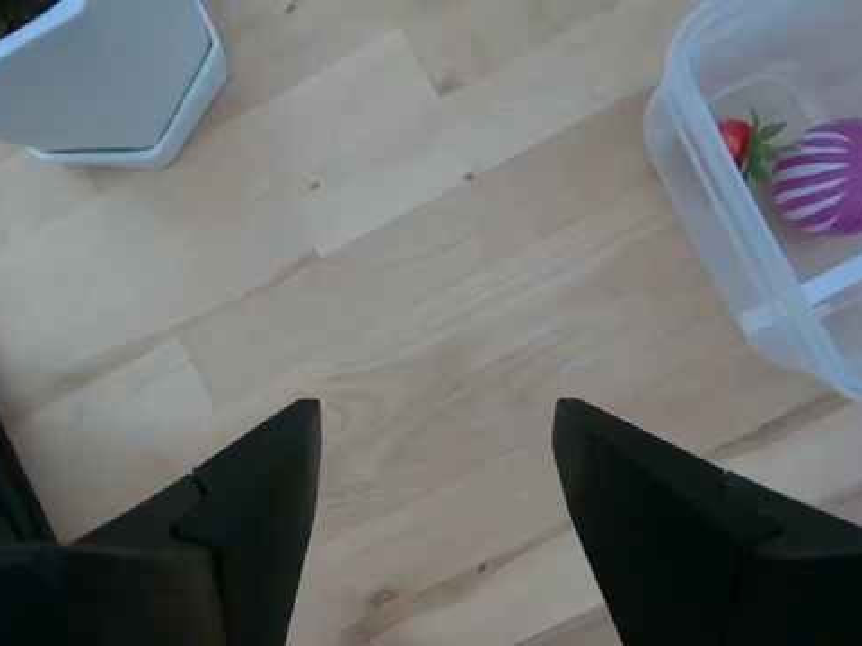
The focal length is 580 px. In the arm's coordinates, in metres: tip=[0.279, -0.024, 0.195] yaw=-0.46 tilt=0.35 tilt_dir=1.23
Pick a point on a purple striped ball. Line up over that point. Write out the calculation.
Purple striped ball: at (844, 171)
Spot straight below the gripper: (426, 364)
Gap right in the image ≈ 0.186 m
Gap up in the image ≈ 0.090 m
Image right, in the arm's axes = (cos(yaw), sin(yaw)) = (cos(-0.46), sin(-0.46)) = (0.896, -0.444)
Image up, in the arm's axes = (-sin(yaw), cos(yaw)) = (0.444, 0.896)
Move = gap right × image right + gap up × image up = 0.186 × (0.896, -0.444) + 0.090 × (0.444, 0.896) = (0.207, -0.002) m
Target = tip + move = (0.279, -0.024) + (0.207, -0.002) = (0.486, -0.026) m
Length of the move = √(0.207² + (-0.002)²) = 0.207 m
Lined up already (within 0.02 m)? 0.207 ≥ 0.02, so no
